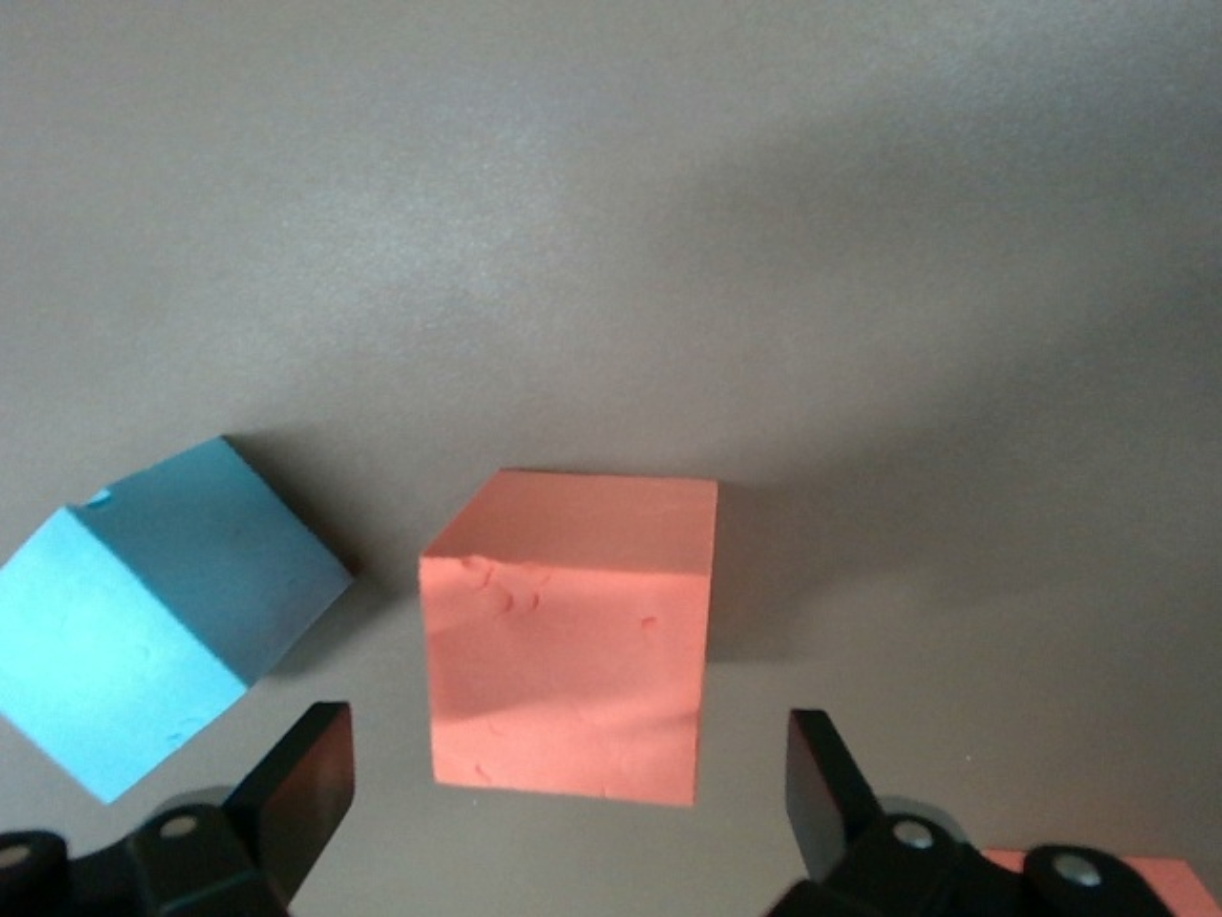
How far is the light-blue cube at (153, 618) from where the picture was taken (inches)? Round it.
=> Looks like 7 in.
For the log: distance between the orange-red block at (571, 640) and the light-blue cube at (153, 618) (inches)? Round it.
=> 4 in or so.
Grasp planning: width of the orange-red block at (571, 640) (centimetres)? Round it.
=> Close to 6 cm.
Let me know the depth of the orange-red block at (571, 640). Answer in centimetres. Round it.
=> Close to 16 cm.
